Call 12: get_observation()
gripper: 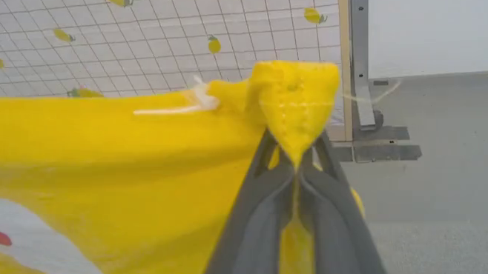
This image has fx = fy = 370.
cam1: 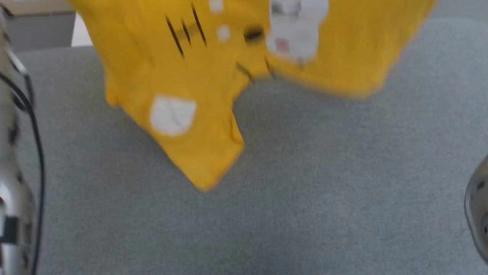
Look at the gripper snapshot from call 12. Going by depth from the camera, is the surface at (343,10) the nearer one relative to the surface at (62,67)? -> Yes
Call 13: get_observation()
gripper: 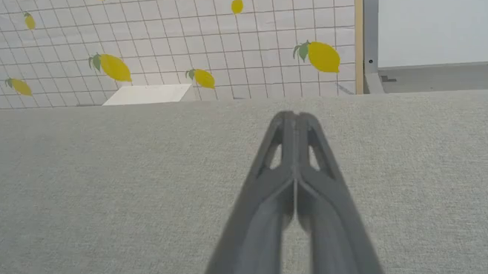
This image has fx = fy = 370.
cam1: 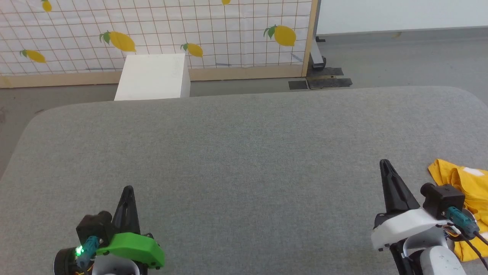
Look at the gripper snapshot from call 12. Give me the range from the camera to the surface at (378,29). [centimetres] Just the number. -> 93.6
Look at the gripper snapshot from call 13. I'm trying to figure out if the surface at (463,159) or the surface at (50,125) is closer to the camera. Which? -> surface at (463,159)
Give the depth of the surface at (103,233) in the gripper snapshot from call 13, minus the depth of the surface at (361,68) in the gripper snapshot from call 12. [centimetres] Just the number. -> -69.1
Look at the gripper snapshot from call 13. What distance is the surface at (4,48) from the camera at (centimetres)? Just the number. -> 111.5
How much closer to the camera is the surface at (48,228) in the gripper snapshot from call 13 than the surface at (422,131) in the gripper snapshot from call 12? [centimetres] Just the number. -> 66.1
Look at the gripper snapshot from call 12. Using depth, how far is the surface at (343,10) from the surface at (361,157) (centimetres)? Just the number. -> 42.6
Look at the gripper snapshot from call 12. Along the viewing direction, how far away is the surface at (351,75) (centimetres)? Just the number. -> 84.5
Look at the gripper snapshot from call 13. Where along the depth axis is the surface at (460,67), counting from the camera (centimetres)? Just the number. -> 106.0
